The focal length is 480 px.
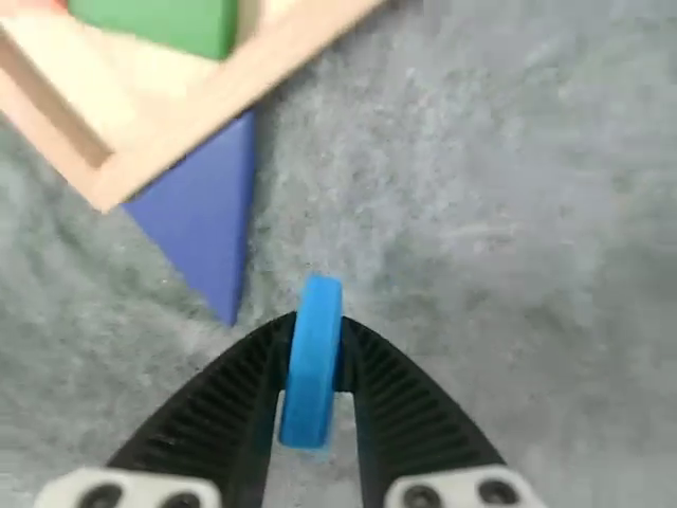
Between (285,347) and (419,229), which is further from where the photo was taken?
(419,229)

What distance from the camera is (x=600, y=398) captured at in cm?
16.5

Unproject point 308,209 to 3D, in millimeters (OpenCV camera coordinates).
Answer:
(-7, -11, 141)

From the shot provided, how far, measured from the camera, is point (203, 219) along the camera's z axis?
5.53 inches

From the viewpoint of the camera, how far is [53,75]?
12.6 centimetres

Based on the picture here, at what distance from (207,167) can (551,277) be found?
0.105 m

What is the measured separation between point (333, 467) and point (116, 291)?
4.27 inches

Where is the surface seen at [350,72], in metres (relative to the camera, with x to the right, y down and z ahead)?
(0.004, -0.044, 0.121)

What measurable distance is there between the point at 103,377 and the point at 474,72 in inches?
6.45

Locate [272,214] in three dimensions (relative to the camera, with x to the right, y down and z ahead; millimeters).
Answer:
(-18, -10, 143)

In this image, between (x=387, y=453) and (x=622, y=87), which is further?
(x=622, y=87)

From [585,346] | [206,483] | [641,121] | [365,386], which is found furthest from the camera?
[585,346]

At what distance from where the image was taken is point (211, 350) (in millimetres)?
171

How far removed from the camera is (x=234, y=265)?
14.9cm

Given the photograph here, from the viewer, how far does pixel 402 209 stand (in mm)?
138

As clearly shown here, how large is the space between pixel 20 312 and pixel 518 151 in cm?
17.1

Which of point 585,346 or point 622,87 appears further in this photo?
point 585,346

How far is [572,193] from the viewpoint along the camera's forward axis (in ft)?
0.431

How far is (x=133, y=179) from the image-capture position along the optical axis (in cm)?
13.3

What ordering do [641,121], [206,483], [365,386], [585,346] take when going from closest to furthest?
[206,483]
[365,386]
[641,121]
[585,346]

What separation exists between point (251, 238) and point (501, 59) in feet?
0.277

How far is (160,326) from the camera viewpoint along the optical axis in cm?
16.7

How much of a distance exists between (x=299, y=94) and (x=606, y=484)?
0.602 ft
